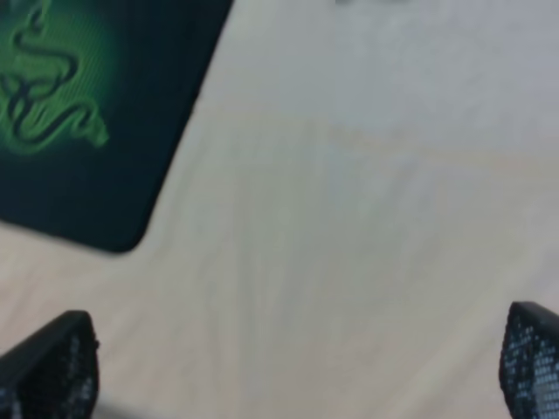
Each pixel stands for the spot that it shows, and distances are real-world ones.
How far is pixel (77, 346) located from pixel (362, 105)?
about 341 mm
Roughly how far is pixel (514, 224) from pixel (32, 319) in the actual scene?
about 351 mm
which of pixel (77, 346) and pixel (188, 249) does the camera see from farther away
pixel (188, 249)
